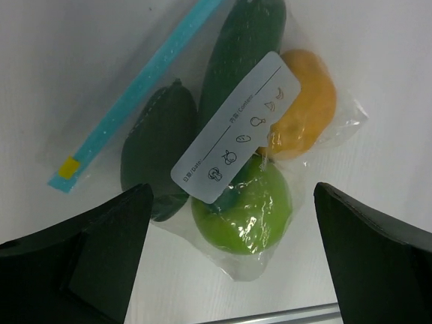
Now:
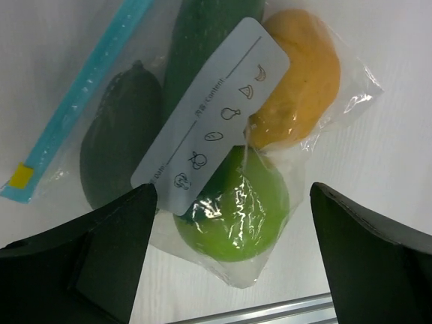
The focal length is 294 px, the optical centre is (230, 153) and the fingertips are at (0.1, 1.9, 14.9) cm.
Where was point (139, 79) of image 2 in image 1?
[179, 92]
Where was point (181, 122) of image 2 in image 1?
[218, 126]
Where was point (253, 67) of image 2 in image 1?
[274, 88]
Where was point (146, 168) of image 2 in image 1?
[185, 162]
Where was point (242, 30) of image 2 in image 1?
[268, 60]
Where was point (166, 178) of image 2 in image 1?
[202, 171]
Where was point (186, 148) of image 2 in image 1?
[220, 147]
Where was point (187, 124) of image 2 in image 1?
[222, 128]
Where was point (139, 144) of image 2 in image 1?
[179, 144]
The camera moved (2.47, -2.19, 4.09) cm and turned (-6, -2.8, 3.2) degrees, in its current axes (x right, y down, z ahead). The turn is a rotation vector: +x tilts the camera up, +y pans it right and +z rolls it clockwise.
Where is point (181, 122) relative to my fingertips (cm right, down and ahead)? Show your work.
In image 1: (218, 126)
Lens distortion: small
Without the rotation = (218, 126) rotated by (6, 2.8, -3.2) degrees = (230, 95)
Disparity in x = 230 - 181 = 49 px
Pixels from centre = 230 - 230 = 0 px
Depth = (focal length × move right - pixels from centre × move ahead) / disparity = (294 × 2.47 - 0 × 4.09) / 49 = (726.18 - 0) / 49 = 726.18 / 49 = 14.8 cm
Right of the camera = (x - centre x) × depth / focal length = (181 - 230) × 14.8 / 294 = -2.5 cm
Down from the camera = (y - centre y) × depth / focal length = (122 - 153) × 14.8 / 294 = -1.6 cm
From the fingertips = (right, down, depth) - fingertips = (-2.5, -1.6, 14.8) - (0.1, 1.9, 14.9) = (-2.6, -3.5, -0.1) cm
Between the fingers? no
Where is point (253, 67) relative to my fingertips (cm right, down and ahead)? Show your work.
In image 1: (274, 88)
Lens distortion: small
Without the rotation = (274, 88) rotated by (6, 2.8, -3.2) degrees = (286, 51)
Disparity in x = 286 - 253 = 33 px
Pixels from centre = 286 - 230 = 56 px
Depth = (focal length × move right - pixels from centre × move ahead) / disparity = (294 × 2.47 - 56 × 4.09) / 33 = (726.18 - 229.04) / 33 = 497.14 / 33 = 15.1 cm
Right of the camera = (x - centre x) × depth / focal length = (253 - 230) × 15.1 / 294 = 1.2 cm
Down from the camera = (y - centre y) × depth / focal length = (67 - 153) × 15.1 / 294 = -4.4 cm
From the fingertips = (right, down, depth) - fingertips = (1.2, -4.4, 15.1) - (0.1, 1.9, 14.9) = (1.1, -6.3, 0.2) cm
Between the fingers? no
